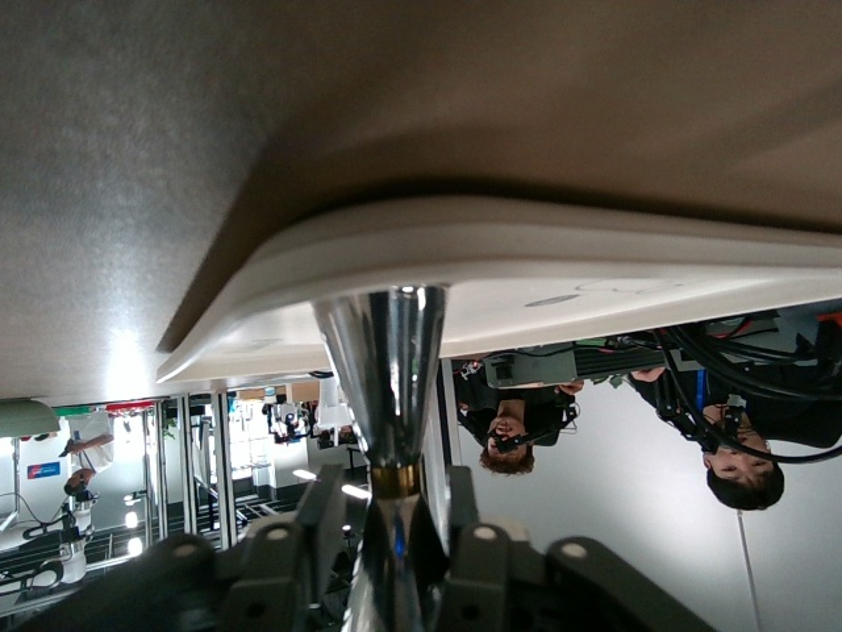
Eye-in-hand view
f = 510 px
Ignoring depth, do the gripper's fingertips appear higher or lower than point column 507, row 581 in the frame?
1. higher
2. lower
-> 1. higher
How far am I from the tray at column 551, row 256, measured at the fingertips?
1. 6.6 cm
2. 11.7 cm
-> 2. 11.7 cm
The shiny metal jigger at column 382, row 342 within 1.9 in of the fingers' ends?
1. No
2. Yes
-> 1. No
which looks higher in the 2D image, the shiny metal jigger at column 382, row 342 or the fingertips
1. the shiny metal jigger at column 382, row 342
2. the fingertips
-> 1. the shiny metal jigger at column 382, row 342
